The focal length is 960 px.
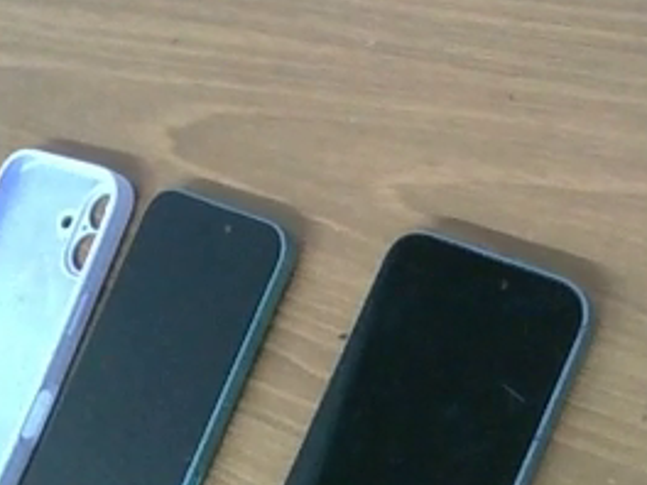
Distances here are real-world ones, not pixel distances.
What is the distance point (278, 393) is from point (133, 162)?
0.125 metres

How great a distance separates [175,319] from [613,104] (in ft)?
0.541

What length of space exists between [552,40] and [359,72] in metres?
0.072

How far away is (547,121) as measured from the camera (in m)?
0.301

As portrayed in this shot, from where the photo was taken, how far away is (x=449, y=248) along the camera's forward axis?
0.294m

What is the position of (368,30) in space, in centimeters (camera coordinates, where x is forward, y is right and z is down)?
(35.0, 1.7, -7.7)

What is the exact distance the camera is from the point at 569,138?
295mm

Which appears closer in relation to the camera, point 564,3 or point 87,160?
point 564,3

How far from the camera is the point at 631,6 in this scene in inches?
11.76

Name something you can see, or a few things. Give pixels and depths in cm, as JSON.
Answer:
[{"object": "lilac case", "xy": [6, 334], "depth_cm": 39.1}]

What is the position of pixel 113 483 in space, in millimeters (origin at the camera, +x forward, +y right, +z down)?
(333, -72, 84)

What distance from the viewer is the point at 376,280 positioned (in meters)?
0.306

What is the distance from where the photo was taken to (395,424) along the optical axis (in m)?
0.286

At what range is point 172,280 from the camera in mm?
347

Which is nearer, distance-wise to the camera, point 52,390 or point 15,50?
point 52,390

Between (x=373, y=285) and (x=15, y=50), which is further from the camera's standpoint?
(x=15, y=50)

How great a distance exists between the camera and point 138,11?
1.377 ft

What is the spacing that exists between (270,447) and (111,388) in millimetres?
69
